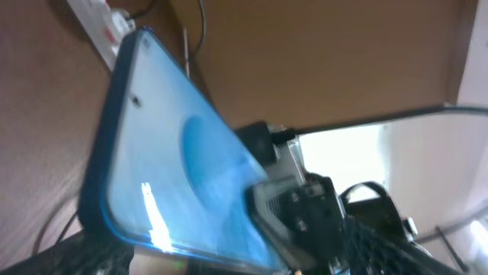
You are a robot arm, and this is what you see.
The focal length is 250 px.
To center on the phone, the arm must translate left.
Aligning the fingers with the phone, as seen in the wrist camera, takes a vertical move of twenty-eight millimetres up.
